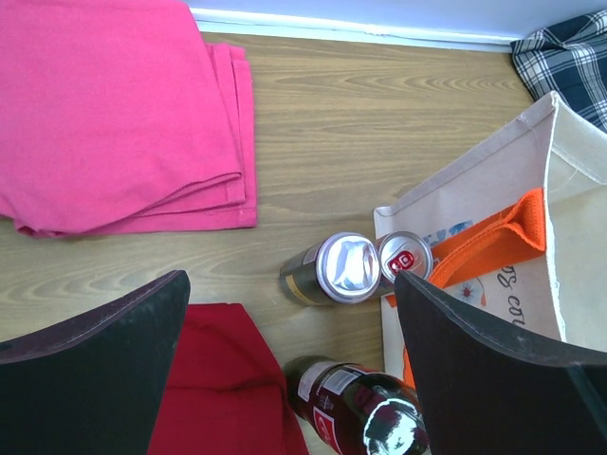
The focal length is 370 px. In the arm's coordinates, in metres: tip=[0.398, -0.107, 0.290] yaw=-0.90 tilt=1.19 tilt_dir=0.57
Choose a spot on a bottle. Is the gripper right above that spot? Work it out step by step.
Bottle: pixel (363, 411)
Spot straight below the gripper: (240, 319)
Gap right in the image ≈ 0.062 m
Gap up in the image ≈ -0.063 m
Image right, in the arm's axes = (cos(yaw), sin(yaw)) = (cos(-0.90), sin(-0.90)) = (0.622, -0.783)
Image up, in the arm's axes = (-sin(yaw), cos(yaw)) = (0.783, 0.622)
Move = gap right × image right + gap up × image up = 0.062 × (0.622, -0.783) + (-0.063) × (0.783, 0.622) = (-0.011, -0.088) m
Target = tip + move = (0.398, -0.107) + (-0.011, -0.088) = (0.387, -0.195) m
Distance to move = √((-0.011)² + (-0.088)²) = 0.089 m
Lined up (within 0.02 m)? 0.089 ≥ 0.02, so no
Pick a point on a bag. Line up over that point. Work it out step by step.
Bag: pixel (548, 152)
Spot straight below the gripper: (240, 319)
Gap right in the image ≈ 0.162 m
Gap up in the image ≈ 0.087 m
Image right, in the arm's axes = (cos(yaw), sin(yaw)) = (cos(-0.90), sin(-0.90)) = (0.622, -0.783)
Image up, in the arm's axes = (-sin(yaw), cos(yaw)) = (0.783, 0.622)
Move = gap right × image right + gap up × image up = 0.162 × (0.622, -0.783) + 0.087 × (0.783, 0.622) = (0.169, -0.073) m
Target = tip + move = (0.398, -0.107) + (0.169, -0.073) = (0.567, -0.180) m
Distance to move = √(0.169² + (-0.073)²) = 0.184 m
Lined up before the move (within 0.02 m)? 0.184 ≥ 0.02, so no
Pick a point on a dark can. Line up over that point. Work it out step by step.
Dark can: pixel (336, 270)
Spot straight below the gripper: (240, 319)
Gap right in the image ≈ 0.061 m
Gap up in the image ≈ 0.030 m
Image right, in the arm's axes = (cos(yaw), sin(yaw)) = (cos(-0.90), sin(-0.90)) = (0.622, -0.783)
Image up, in the arm's axes = (-sin(yaw), cos(yaw)) = (0.783, 0.622)
Move = gap right × image right + gap up × image up = 0.061 × (0.622, -0.783) + 0.030 × (0.783, 0.622) = (0.061, -0.029) m
Target = tip + move = (0.398, -0.107) + (0.061, -0.029) = (0.459, -0.136) m
Distance to move = √(0.061² + (-0.029)²) = 0.068 m
Lined up before the move (within 0.02 m)? 0.068 ≥ 0.02, so no
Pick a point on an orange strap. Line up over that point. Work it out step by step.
Orange strap: pixel (508, 237)
Spot straight below the gripper: (240, 319)
Gap right in the image ≈ 0.151 m
Gap up in the image ≈ 0.041 m
Image right, in the arm's axes = (cos(yaw), sin(yaw)) = (cos(-0.90), sin(-0.90)) = (0.622, -0.783)
Image up, in the arm's axes = (-sin(yaw), cos(yaw)) = (0.783, 0.622)
Move = gap right × image right + gap up × image up = 0.151 × (0.622, -0.783) + 0.041 × (0.783, 0.622) = (0.126, -0.093) m
Target = tip + move = (0.398, -0.107) + (0.126, -0.093) = (0.524, -0.200) m
Distance to move = √(0.126² + (-0.093)²) = 0.157 m
Lined up before the move (within 0.02 m)? 0.157 ≥ 0.02, so no
